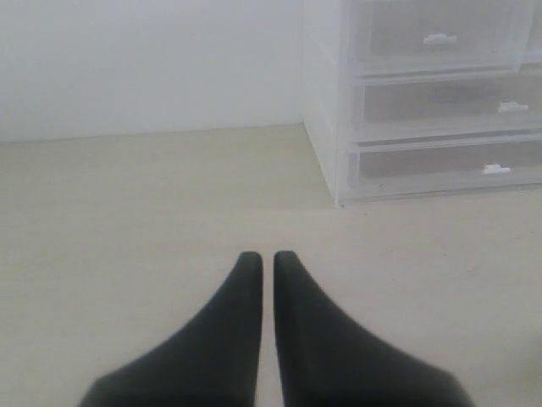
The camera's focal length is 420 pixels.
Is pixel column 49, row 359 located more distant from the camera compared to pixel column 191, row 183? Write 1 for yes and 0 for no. 0
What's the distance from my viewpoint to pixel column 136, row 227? Close to 466 mm.
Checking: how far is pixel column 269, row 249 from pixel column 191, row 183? It's about 171 mm.
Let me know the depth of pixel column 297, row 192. It's 512 mm away.
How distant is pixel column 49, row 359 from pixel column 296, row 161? Around 370 mm.
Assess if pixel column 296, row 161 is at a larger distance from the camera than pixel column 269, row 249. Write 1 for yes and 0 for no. 1
